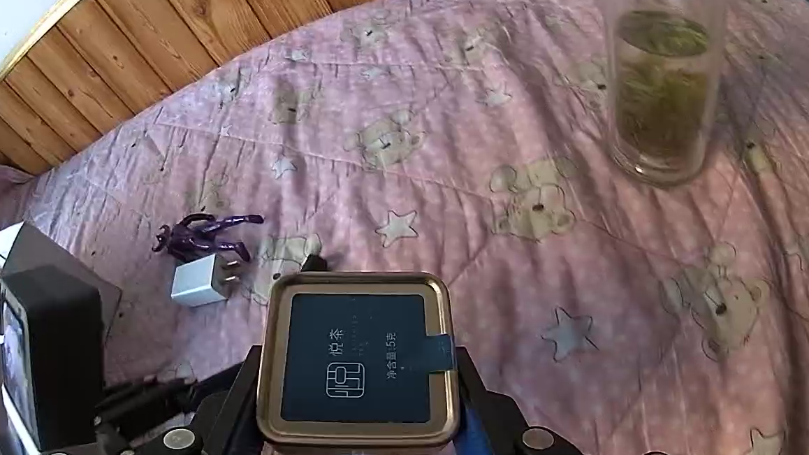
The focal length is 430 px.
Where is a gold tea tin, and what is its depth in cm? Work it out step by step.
Position in the image: (359, 378)
Edge pixels: (260, 372), (456, 373)
Span in the image = sqrt((456 - 260)**2 + (373 - 372)**2) = 196 px
Actual span ~ 4.7 cm
Distance from the camera = focal length * actual span / span in the image = 430 * 4.7 / 196 = 10.3 cm
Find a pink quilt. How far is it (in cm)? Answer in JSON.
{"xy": [658, 334], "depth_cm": 17.1}
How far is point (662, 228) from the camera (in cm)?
19.6
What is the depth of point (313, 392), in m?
0.097
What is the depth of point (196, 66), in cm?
54.7
